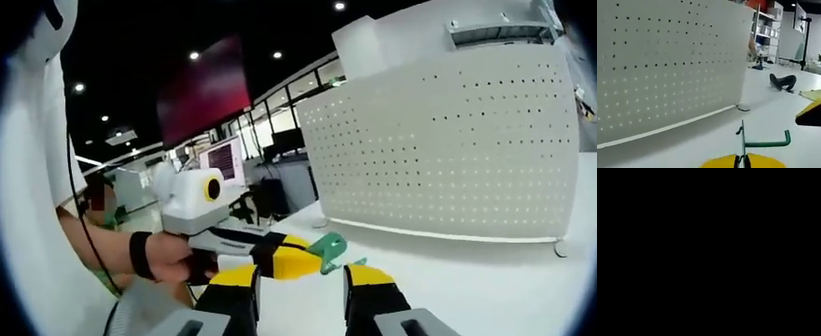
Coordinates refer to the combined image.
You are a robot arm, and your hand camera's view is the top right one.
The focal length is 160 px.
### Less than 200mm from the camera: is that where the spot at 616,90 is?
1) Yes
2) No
2

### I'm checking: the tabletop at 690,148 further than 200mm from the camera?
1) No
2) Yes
2

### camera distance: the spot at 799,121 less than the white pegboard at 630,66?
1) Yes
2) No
1

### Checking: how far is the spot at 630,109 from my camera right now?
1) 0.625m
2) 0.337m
2

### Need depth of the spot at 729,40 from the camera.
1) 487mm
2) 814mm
1

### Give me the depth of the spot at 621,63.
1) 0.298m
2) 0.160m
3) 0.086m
1

